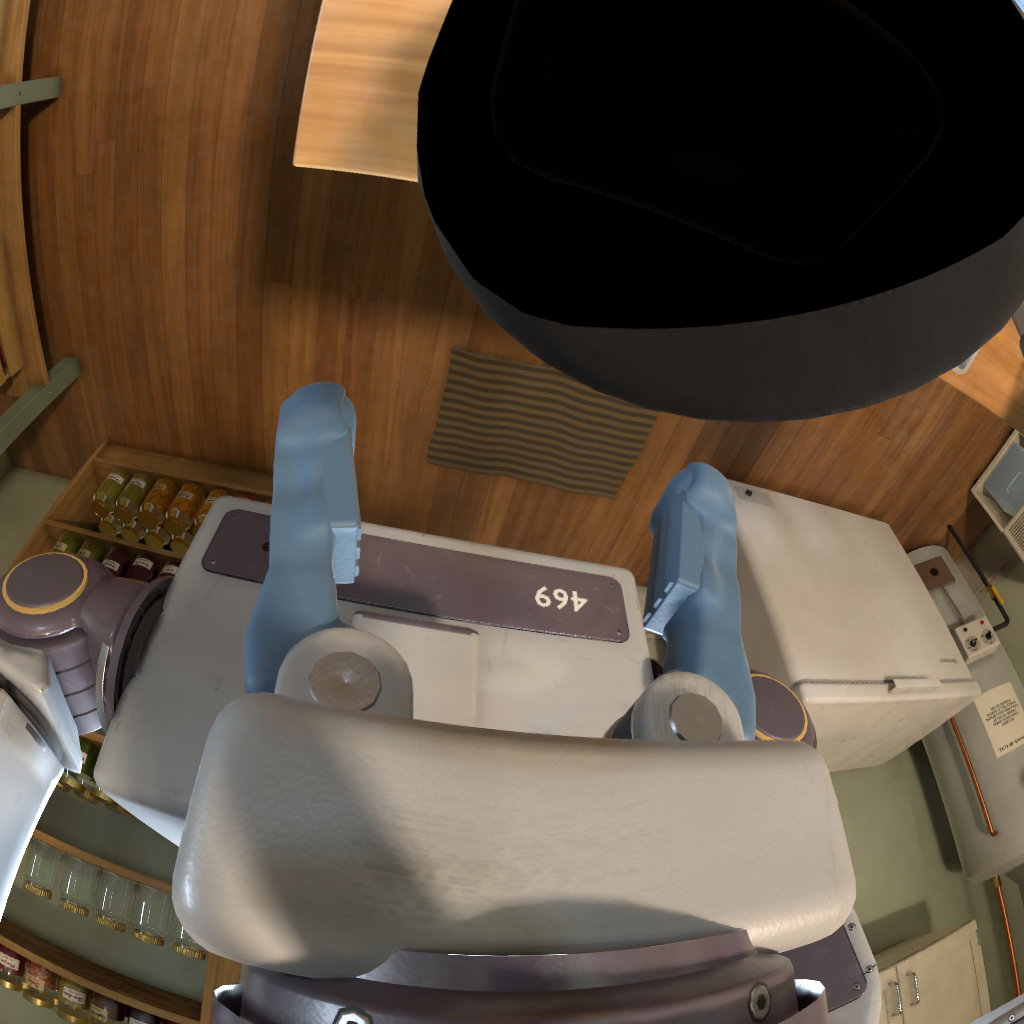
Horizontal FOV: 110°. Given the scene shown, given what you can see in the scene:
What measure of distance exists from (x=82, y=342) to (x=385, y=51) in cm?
163.9

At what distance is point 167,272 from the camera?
1.164 m

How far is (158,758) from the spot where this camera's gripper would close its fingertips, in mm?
218

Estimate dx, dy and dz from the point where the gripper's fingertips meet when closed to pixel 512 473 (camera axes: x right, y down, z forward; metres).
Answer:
(0.001, -0.108, 1.535)

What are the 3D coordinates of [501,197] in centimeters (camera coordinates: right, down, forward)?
(-0.1, -1.7, 2.6)

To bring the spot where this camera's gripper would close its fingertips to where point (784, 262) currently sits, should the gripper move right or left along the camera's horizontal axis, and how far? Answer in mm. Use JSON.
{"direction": "right", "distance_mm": 17}

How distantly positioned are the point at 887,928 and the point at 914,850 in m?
0.382

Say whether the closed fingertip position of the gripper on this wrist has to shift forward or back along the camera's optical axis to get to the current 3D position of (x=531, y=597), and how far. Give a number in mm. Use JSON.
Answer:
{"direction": "forward", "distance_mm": 200}

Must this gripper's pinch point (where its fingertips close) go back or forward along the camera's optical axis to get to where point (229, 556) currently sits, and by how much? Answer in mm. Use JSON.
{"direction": "forward", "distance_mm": 160}

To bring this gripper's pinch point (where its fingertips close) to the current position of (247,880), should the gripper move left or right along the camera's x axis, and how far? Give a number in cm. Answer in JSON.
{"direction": "left", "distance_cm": 2.2}

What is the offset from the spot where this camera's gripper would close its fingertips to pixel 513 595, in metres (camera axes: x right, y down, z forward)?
(0.000, 0.063, 0.198)

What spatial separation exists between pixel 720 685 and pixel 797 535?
1.666 metres

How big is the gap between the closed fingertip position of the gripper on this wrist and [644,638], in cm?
23.7

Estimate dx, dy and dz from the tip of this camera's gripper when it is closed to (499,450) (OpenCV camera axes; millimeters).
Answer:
(-38, -174, 1480)

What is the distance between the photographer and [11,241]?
85.3 cm

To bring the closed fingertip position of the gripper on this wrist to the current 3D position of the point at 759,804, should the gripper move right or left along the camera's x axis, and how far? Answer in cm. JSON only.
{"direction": "right", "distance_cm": 2.6}

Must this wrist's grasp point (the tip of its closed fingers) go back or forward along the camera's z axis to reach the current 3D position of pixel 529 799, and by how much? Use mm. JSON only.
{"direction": "back", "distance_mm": 79}

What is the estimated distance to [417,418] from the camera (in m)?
1.529

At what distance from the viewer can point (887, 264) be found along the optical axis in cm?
2.3

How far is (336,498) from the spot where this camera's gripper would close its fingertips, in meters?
0.048
